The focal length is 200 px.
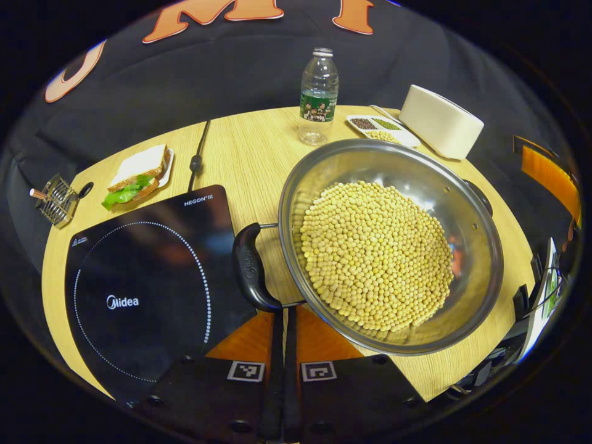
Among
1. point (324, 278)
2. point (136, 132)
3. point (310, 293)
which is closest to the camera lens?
point (310, 293)

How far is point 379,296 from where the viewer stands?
156 mm

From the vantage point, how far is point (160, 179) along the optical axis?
0.800 ft

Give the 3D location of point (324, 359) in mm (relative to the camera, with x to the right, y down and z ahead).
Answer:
(14, 72, 69)

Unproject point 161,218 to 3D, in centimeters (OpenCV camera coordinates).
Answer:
(-13.6, -0.5, 16.7)

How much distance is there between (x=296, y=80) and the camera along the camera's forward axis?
0.402 metres

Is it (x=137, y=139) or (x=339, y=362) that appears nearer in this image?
(x=339, y=362)

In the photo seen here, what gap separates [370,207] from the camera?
0.215 meters

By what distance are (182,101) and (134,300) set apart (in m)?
0.500

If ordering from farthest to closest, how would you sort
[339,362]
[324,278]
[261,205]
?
[261,205] > [324,278] > [339,362]

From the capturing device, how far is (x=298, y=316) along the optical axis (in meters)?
0.119

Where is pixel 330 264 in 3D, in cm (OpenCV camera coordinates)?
(3.1, 4.3, 17.3)

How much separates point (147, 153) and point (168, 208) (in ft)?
0.629

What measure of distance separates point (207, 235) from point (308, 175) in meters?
0.110

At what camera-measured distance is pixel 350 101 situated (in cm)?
49.1

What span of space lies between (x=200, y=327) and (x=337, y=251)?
0.141 meters

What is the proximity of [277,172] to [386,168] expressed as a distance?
0.152 metres

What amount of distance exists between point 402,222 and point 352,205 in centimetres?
6.7

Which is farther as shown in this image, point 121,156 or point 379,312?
point 121,156

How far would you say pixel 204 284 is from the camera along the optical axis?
0.136 meters

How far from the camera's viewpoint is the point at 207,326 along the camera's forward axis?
11.6 centimetres

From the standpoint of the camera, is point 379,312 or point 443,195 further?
point 443,195

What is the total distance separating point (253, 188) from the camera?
25.5cm
